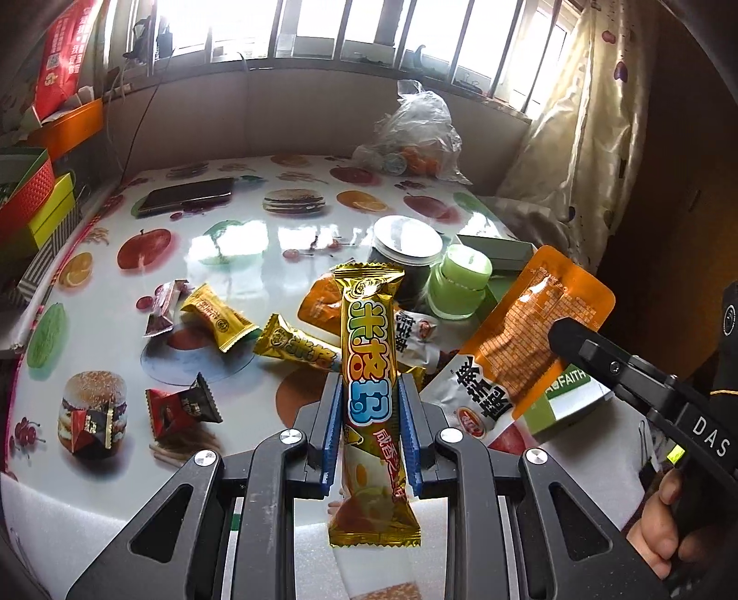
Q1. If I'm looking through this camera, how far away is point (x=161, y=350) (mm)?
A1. 201 mm.

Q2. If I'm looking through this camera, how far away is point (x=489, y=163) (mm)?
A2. 690 mm.

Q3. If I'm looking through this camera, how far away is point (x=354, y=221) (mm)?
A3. 377 mm.

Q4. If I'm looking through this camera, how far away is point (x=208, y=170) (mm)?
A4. 437 mm.

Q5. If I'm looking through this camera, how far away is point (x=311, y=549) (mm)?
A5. 130 mm.

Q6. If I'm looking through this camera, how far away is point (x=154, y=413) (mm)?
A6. 157 mm.

